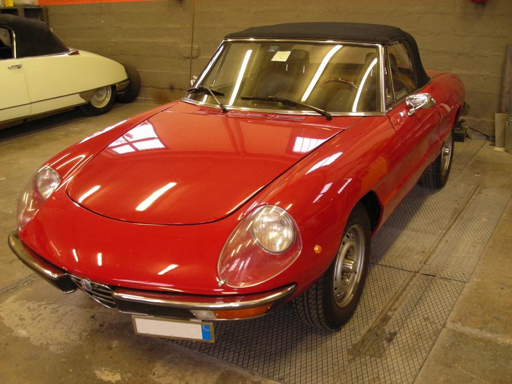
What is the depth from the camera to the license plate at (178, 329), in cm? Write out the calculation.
Edges: (133, 325), (214, 333)
Actual span across the line of sight ≈ 32.3 cm
Span in pixels = √((214 - 133)² + (333 - 325)²) = 81 px
Focal length ≈ 560 px
Distance from the camera = focal length · actual span / span in pixels = 560 · 32.3 / 81 = 223.3 cm
